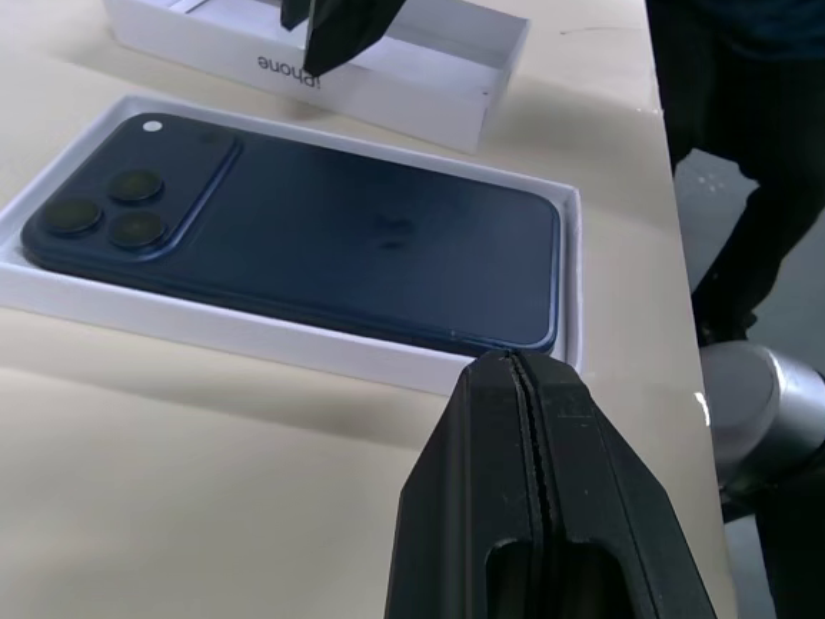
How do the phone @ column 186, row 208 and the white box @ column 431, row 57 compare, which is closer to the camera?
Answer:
The phone.
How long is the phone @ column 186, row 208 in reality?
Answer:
0.154 metres.
